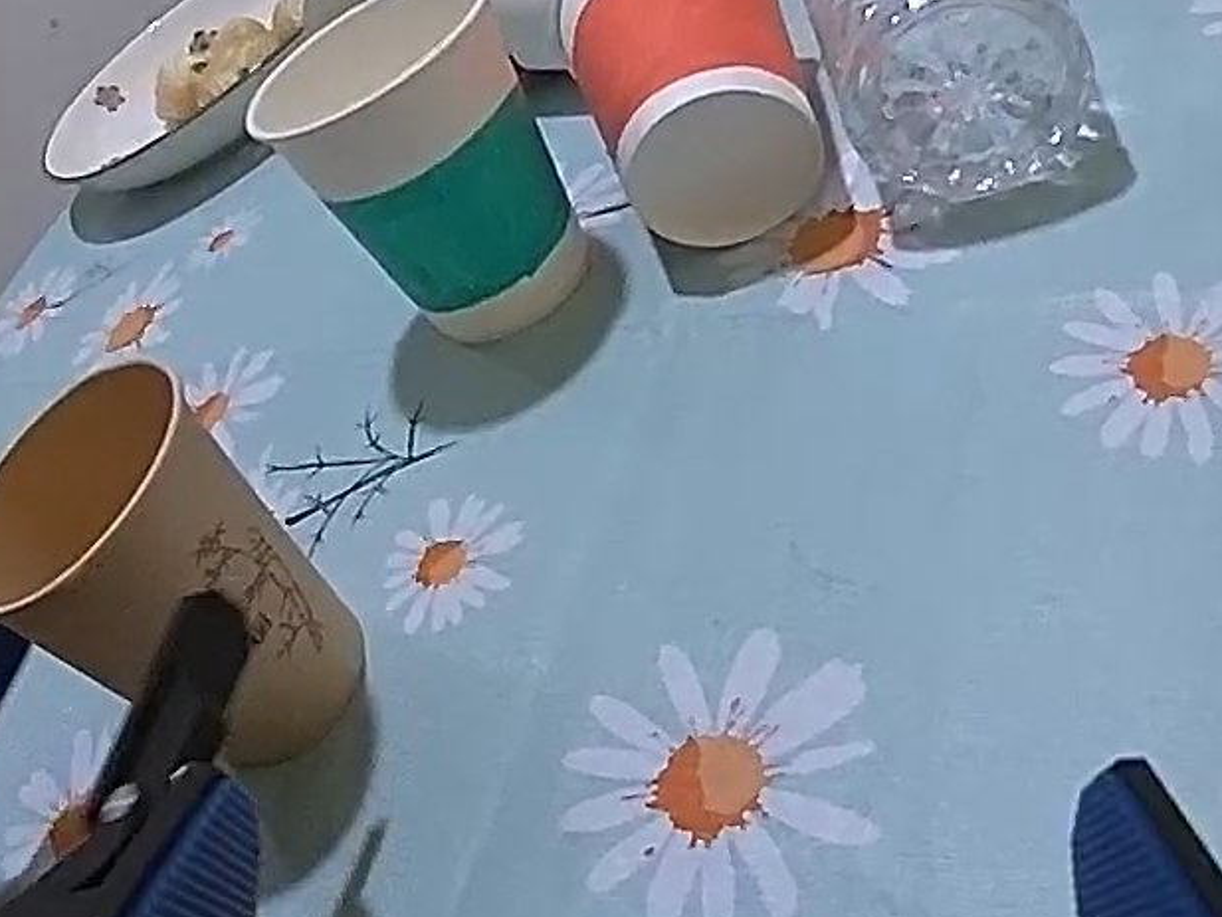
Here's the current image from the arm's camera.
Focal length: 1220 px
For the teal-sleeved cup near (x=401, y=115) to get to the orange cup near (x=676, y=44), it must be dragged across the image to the right.
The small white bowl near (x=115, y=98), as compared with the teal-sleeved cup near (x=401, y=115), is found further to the left in the image.
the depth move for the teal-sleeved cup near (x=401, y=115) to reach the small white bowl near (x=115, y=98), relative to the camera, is farther
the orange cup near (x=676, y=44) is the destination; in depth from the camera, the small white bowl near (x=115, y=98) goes closer
